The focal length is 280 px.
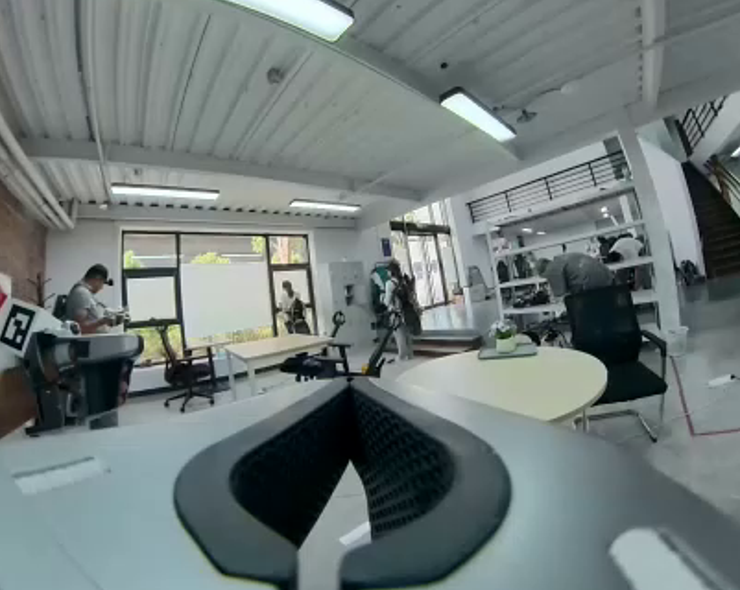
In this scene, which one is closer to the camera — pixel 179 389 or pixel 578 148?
pixel 578 148

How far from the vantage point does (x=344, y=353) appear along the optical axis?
2771 mm

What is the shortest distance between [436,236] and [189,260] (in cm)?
519.9

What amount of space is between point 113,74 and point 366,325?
5.400 m

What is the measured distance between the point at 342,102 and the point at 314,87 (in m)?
0.330

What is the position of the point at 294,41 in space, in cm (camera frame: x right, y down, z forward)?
(-40.1, -135.0, 108.0)

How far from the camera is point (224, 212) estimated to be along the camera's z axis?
4217 mm

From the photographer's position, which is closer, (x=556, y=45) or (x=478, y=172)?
(x=556, y=45)

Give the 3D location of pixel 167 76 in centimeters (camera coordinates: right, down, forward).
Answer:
(-141.9, -145.4, 126.2)

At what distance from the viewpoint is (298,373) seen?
3.084 metres

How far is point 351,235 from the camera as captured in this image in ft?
19.578

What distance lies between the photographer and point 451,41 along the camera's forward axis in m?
1.434

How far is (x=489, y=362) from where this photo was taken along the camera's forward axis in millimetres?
1493

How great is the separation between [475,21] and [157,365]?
5.377 meters

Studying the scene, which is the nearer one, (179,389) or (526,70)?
(526,70)

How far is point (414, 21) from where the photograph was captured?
4.045ft

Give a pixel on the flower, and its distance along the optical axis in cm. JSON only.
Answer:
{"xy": [504, 332], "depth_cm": 156.3}

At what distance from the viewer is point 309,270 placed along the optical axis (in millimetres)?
5653
